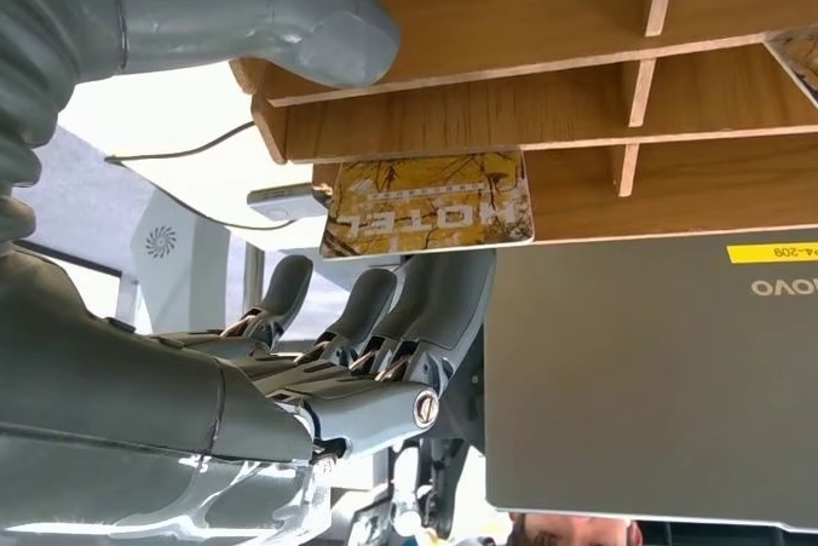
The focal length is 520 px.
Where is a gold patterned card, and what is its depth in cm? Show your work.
Location: (438, 203)
Endpoints: (329, 211), (529, 197)
Apparent size = sqrt((529 - 329)^2 + (211 - 197)^2) = 200 px
Physical size: about 5.5 cm
Depth = focal length * physical size / apparent size = 520 * 5.5 / 200 = 14.3 cm
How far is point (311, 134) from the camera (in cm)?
16.3
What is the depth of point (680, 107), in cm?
14.3
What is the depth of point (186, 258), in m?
1.410
